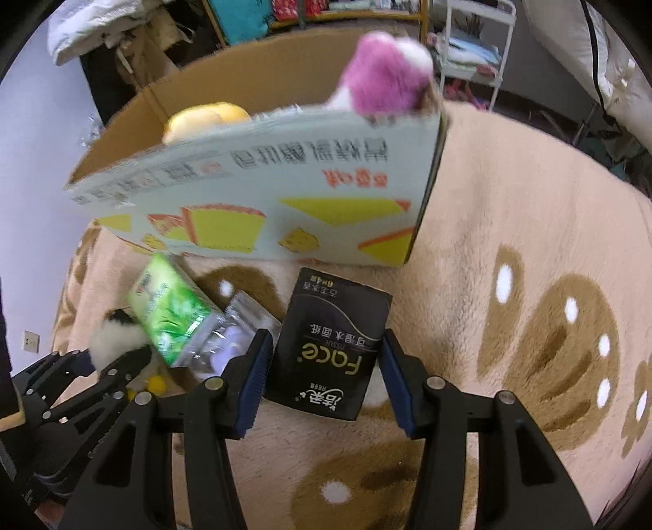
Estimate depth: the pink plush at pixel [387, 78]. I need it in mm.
Roughly 73 millimeters from the viewpoint.
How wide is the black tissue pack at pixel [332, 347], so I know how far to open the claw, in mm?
About 45 millimeters, judging by the image.
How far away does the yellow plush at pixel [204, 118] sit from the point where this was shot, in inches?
Depth: 5.0 inches.
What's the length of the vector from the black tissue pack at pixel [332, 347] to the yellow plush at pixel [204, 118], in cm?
15.6 centimeters
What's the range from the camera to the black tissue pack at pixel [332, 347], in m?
I'd estimate 0.105 meters.
